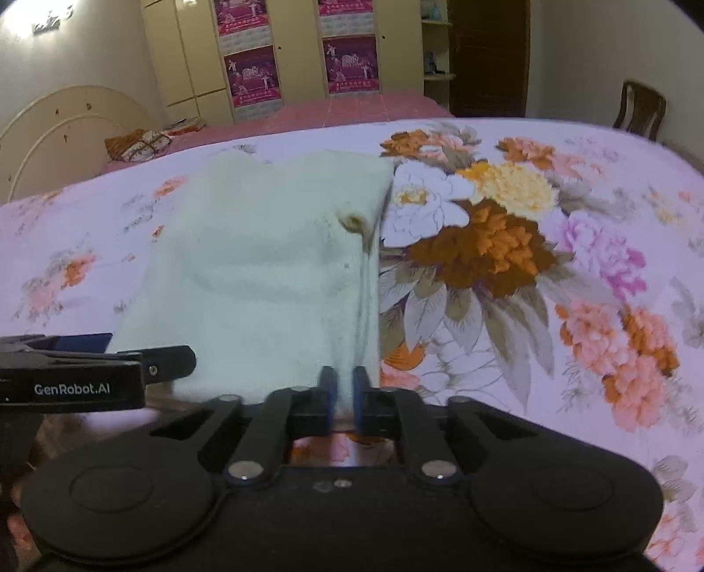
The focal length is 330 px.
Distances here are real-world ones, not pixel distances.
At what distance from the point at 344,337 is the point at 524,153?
1.251 ft

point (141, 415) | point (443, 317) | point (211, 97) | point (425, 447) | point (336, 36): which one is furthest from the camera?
point (211, 97)

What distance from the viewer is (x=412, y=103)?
1.58 m

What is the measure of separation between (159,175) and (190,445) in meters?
0.52

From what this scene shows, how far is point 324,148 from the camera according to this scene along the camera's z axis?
0.42 meters

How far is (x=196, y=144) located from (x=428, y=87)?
1.99 metres

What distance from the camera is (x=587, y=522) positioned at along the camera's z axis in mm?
34

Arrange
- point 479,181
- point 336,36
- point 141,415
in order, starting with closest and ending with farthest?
point 141,415
point 479,181
point 336,36

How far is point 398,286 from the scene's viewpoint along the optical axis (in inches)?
8.73

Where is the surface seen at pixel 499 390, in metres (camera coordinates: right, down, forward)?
(0.081, 0.048, 0.157)

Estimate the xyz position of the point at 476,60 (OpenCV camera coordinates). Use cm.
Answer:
(120.4, -222.7, 225.9)

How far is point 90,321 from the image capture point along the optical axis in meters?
0.22

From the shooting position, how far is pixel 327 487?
0.176 feet

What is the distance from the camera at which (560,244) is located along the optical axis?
23.3cm

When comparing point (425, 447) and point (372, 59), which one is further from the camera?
point (372, 59)

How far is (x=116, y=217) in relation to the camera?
0.36 meters

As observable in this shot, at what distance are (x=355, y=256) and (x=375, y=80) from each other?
2534mm

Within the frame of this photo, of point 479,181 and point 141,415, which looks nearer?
point 141,415

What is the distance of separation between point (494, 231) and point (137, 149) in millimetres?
2040

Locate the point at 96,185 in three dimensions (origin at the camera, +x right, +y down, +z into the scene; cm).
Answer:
(-51.1, -23.6, 49.3)

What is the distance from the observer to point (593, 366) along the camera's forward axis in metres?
0.15

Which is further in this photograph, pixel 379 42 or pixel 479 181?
pixel 379 42

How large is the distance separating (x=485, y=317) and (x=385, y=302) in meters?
0.07
